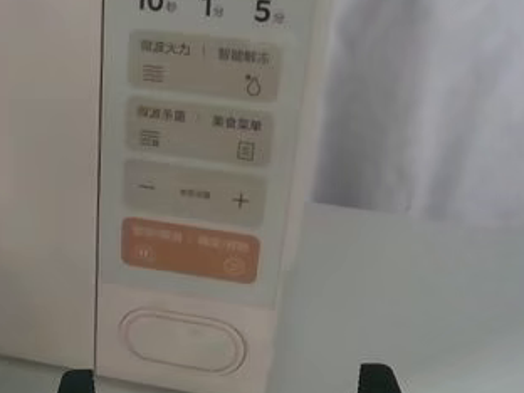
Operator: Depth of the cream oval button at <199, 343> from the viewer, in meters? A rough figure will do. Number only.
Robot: 0.29
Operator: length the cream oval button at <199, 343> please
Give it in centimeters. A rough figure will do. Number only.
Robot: 6
